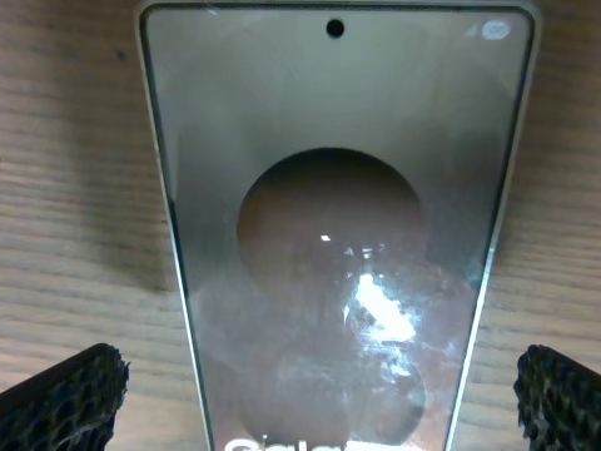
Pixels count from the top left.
Distance between end-effector fingertips and the phone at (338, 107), in cm? No need to be exact. Approx. 6 cm.
